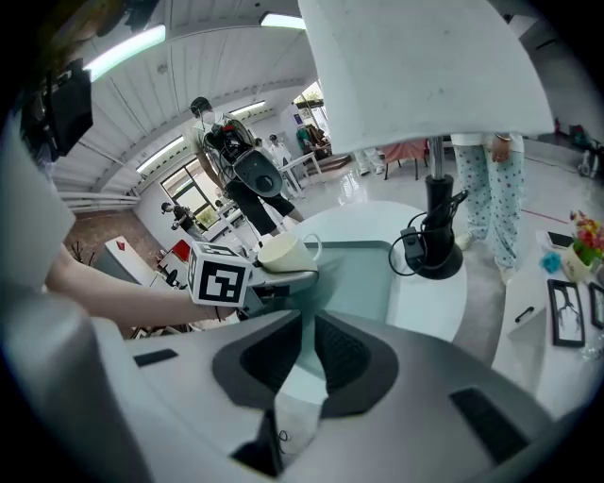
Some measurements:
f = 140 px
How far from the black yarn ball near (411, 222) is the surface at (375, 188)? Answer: Not found
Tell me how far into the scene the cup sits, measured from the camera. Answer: Approximately 0.231 m
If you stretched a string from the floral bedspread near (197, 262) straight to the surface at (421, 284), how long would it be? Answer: No floral bedspread in this image
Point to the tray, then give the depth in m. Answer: (363, 274), 0.235 m
